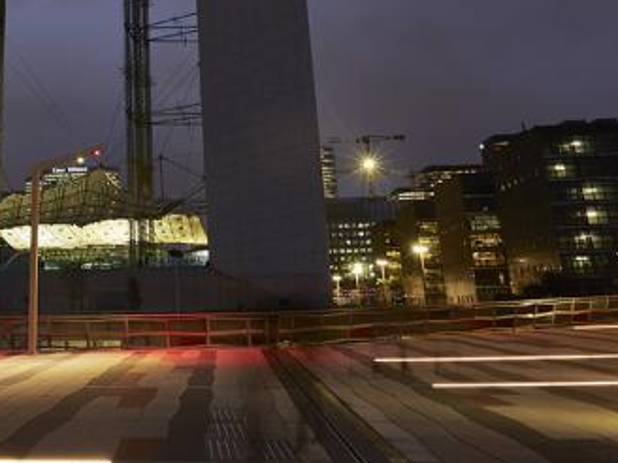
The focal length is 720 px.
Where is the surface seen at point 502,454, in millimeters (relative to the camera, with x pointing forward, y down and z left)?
(10087, 2559, -2096)

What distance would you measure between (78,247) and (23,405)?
6537 centimetres

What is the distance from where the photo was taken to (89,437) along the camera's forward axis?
33.9 ft

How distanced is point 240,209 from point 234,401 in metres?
38.1

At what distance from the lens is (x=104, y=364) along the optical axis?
2084 centimetres

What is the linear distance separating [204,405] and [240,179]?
3928 cm

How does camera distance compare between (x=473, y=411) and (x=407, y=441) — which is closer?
(x=407, y=441)

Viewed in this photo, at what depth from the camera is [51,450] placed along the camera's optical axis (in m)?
9.44

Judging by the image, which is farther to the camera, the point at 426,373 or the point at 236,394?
the point at 426,373

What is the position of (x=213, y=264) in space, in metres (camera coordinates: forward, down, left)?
(53.14, 2.37, 7.04)

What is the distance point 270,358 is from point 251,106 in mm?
31371

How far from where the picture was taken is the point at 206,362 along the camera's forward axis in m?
21.6

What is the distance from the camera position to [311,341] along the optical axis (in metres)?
32.3

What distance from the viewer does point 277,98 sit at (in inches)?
1987

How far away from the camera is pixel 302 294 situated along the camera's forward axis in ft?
159

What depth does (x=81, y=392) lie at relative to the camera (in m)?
14.8

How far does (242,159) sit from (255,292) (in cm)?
1010

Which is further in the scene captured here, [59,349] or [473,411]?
[59,349]

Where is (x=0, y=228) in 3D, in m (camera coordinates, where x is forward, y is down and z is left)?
(65.42, 0.21, 29.49)

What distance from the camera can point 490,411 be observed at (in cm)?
1353

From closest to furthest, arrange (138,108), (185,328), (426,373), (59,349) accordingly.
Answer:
(426,373)
(59,349)
(185,328)
(138,108)

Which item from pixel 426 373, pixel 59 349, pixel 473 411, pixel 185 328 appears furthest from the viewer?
pixel 185 328

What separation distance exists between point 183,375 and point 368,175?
57536 millimetres
